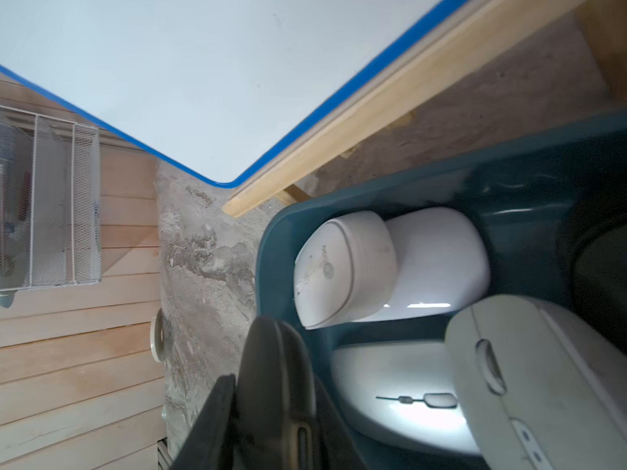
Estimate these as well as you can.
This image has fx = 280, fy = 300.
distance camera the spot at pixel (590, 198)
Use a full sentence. Looking through the camera, the spot at pixel (590, 198) is about 0.131 m away.
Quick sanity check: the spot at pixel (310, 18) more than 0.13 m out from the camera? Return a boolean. false
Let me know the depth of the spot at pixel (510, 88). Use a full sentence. The range from the camera to the spot at pixel (510, 88) is 0.160 m.
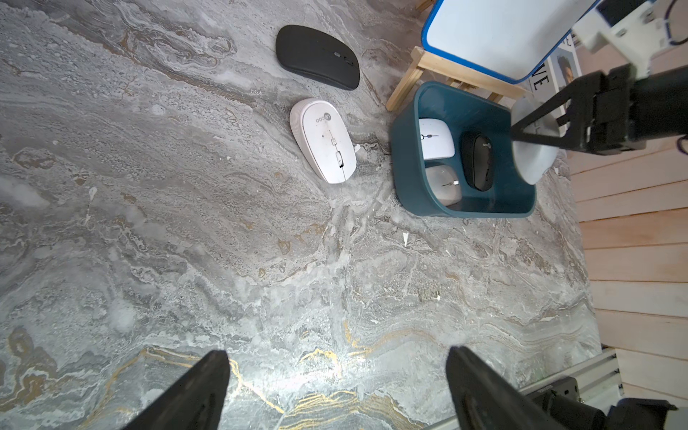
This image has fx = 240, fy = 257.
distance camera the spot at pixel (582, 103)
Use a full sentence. Looking through the camera, the spot at pixel (582, 103) is about 0.228 m away.
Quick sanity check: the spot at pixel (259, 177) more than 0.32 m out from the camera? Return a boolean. false
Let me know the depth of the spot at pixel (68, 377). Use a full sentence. The range from the camera to the spot at pixel (68, 377) is 0.172 m.
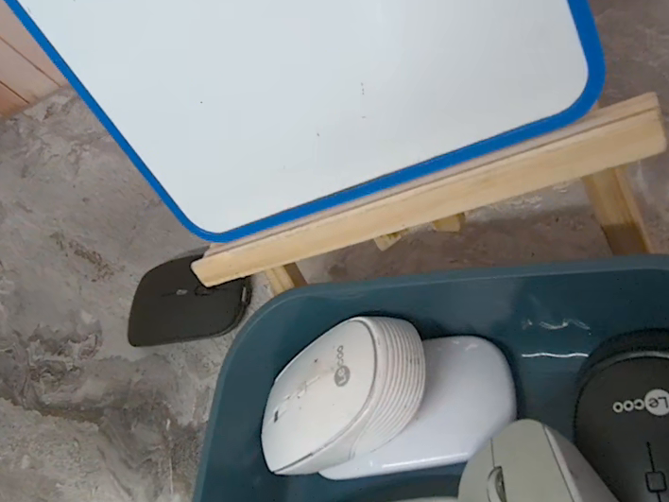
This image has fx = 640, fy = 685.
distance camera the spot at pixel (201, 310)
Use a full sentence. Looking through the camera, the spot at pixel (201, 310) is about 0.435 m away.
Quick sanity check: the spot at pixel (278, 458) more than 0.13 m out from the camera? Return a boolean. true
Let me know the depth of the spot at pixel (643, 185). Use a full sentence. The range from the camera to the spot at pixel (643, 185) is 0.309 m.
